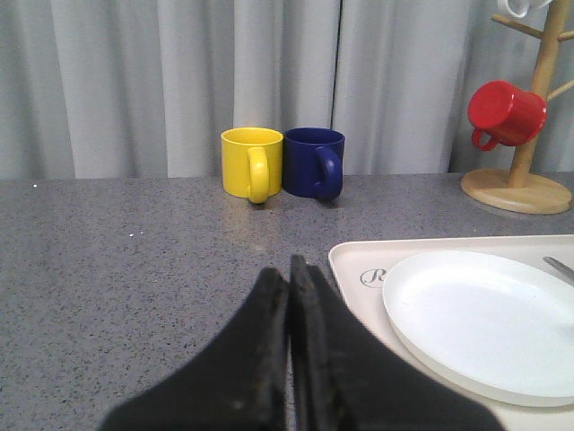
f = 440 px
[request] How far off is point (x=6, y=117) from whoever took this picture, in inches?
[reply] 25.4
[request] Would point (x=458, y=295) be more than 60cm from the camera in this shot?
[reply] No.
